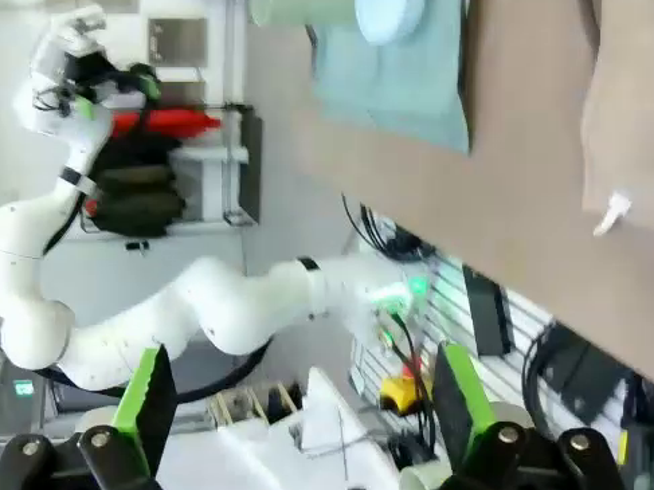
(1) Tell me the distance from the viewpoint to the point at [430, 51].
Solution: 561 mm
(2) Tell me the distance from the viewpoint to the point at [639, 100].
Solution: 314 mm
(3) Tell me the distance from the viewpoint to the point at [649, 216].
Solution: 335 mm
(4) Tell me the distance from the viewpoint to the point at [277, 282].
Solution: 814 mm
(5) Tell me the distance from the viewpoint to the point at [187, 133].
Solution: 3747 mm
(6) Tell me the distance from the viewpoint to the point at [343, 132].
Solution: 808 mm
